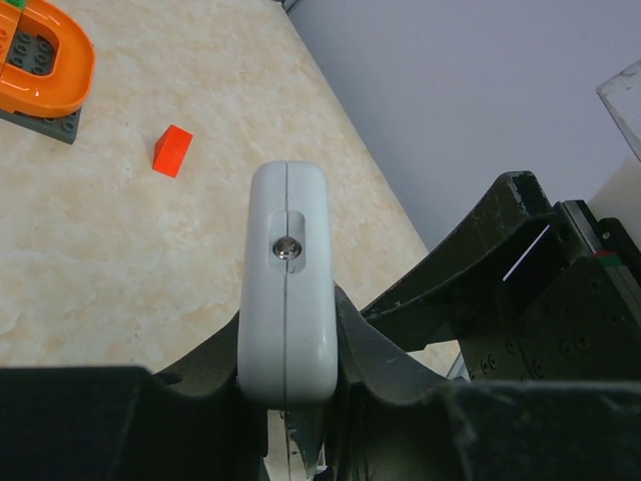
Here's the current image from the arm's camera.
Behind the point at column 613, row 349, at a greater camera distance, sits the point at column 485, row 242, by three centimetres.
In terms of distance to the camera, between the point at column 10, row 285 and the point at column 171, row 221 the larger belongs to the point at column 171, row 221.
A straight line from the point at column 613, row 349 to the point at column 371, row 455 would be nine centimetres long.
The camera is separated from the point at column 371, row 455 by seven centimetres.
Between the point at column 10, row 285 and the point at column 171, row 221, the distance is fifteen centimetres.
